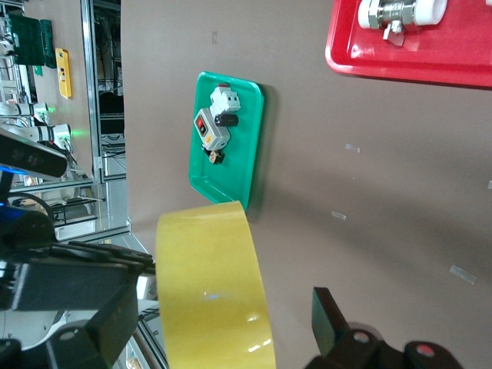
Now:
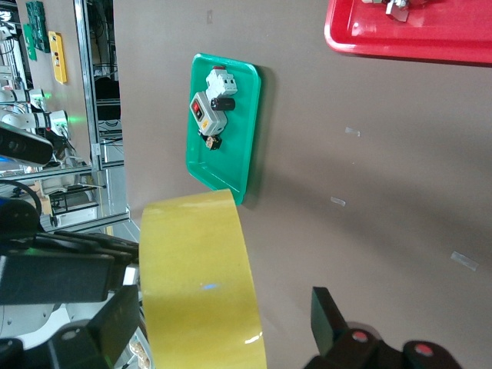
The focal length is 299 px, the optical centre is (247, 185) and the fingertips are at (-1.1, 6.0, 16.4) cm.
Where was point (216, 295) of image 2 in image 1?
[228, 301]
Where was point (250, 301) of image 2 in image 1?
[261, 307]
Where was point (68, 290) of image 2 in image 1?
[83, 298]
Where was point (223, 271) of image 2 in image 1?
[236, 278]
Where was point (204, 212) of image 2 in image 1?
[216, 222]
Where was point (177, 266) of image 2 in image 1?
[192, 273]
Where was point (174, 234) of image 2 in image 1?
[189, 244]
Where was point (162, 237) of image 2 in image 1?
[178, 246]
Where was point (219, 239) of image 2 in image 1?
[231, 247]
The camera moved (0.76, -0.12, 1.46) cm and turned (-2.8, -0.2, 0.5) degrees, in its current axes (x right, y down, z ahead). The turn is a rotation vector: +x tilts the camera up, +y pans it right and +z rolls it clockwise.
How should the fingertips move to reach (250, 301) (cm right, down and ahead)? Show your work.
In image 1: (261, 307)
Lens distortion: small
With the camera's turn undone = (261, 307) rotated by (2.8, 0.2, -0.5) degrees = (263, 290)
Shift in x = 263 - 250 = 13 px
Pixels from centre = 263 - 247 = 16 px
Depth = (focal length × move right - pixels from centre × move ahead) / shift = (299 × 0.76 - 16 × 1.46) / 13 = (227.24 - 23.36) / 13 = 203.88 / 13 = 15.7 cm
Right of the camera = (x - centre x) × depth / focal length = (250 - 247) × 15.7 / 299 = 0.2 cm
Down from the camera = (y - centre y) × depth / focal length = (301 - 185) × 15.7 / 299 = 6.1 cm
Offset = (right, down, depth) - fingertips = (0.2, 6.1, 15.7) - (-1.1, 6.0, 16.4) = (1.3, 0.1, -0.7) cm
Would the fingertips close on that exact spot? yes
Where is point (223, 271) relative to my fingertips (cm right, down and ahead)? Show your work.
In image 1: (236, 278)
Lens distortion: small
With the camera's turn undone = (236, 278) rotated by (2.8, 0.2, -0.5) degrees = (238, 262)
Shift in x = 238 - 223 = 15 px
Pixels from centre = 238 - 247 = -9 px
Depth = (focal length × move right - pixels from centre × move ahead) / shift = (299 × 0.76 - (-9) × 1.46) / 15 = (227.24 - (-13.14)) / 15 = 240.38 / 15 = 16.0 cm
Right of the camera = (x - centre x) × depth / focal length = (223 - 247) × 16.0 / 299 = -1.3 cm
Down from the camera = (y - centre y) × depth / focal length = (271 - 185) × 16.0 / 299 = 4.6 cm
Offset = (right, down, depth) - fingertips = (-1.3, 4.6, 16.0) - (-1.1, 6.0, 16.4) = (-0.2, -1.4, -0.4) cm
Would the fingertips close on that exact spot? maybe
